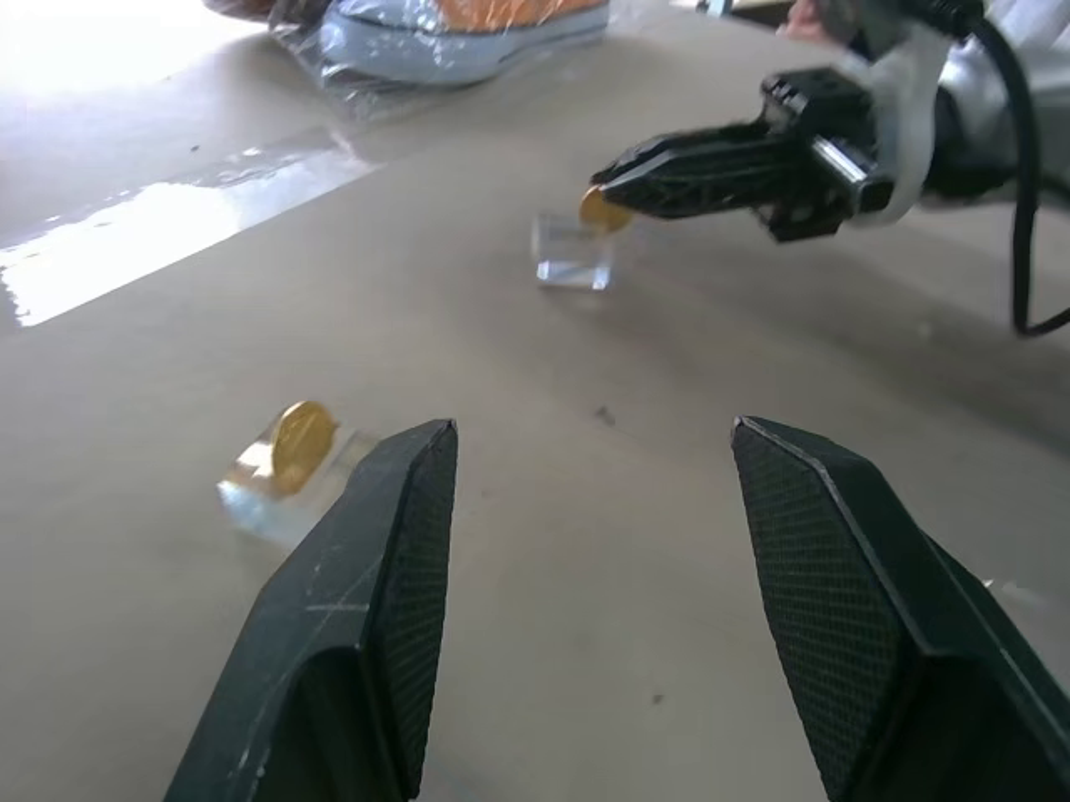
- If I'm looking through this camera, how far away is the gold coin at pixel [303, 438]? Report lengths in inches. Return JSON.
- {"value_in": 6.8}
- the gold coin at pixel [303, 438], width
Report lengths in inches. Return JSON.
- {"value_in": 0.5}
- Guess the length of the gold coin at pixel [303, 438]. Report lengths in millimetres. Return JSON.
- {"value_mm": 25}
